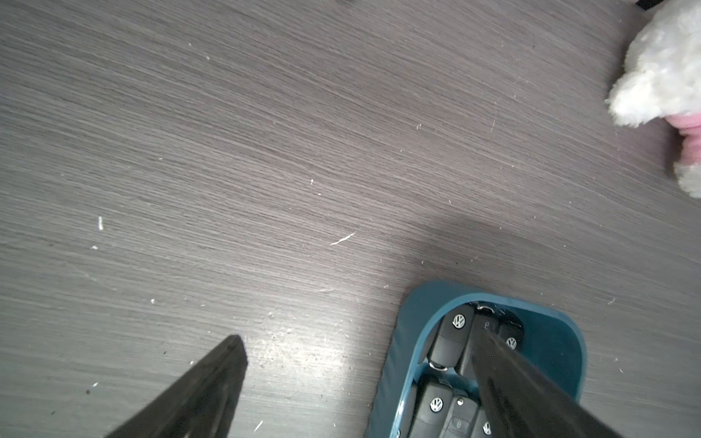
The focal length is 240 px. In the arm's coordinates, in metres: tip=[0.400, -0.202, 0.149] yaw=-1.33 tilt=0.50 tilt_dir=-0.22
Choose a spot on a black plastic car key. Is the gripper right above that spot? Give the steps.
Black plastic car key: at (509, 332)
Where the gripper would land: (322, 266)
Offset right in the image ~ 0.177 m
Offset up in the image ~ -0.064 m
Image right, in the arm's axes = (cos(yaw), sin(yaw)) = (cos(-1.33), sin(-1.33)) = (0.238, -0.971)
Image up, in the arm's axes = (-sin(yaw), cos(yaw)) = (0.971, 0.238)
Move = offset right * image right + offset up * image up = 0.177 * (0.238, -0.971) + (-0.064) * (0.971, 0.238) = (-0.020, -0.187) m
Target = tip + move = (0.400, -0.202) + (-0.020, -0.187) = (0.380, -0.389) m
Distance to move = sqrt((-0.020)**2 + (-0.187)**2) = 0.188 m
Lined up (within 0.02 m)? 0.188 >= 0.02, so no
